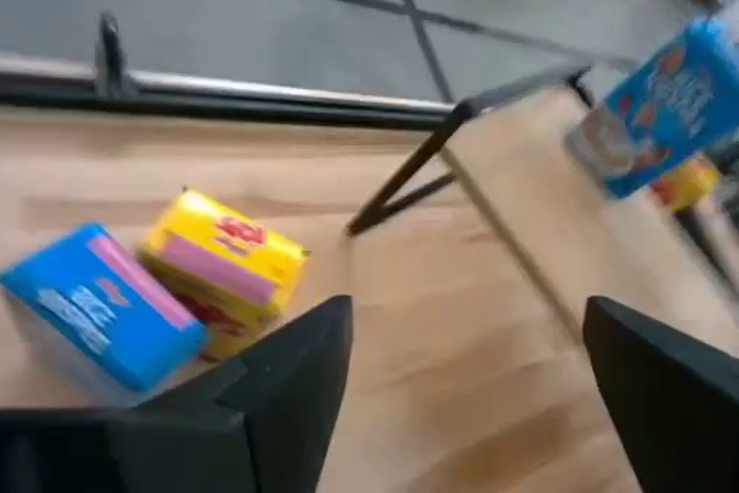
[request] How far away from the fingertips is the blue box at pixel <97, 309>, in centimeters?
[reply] about 17.1 cm
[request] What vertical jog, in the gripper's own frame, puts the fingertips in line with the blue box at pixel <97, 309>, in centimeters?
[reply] down 3.8 cm
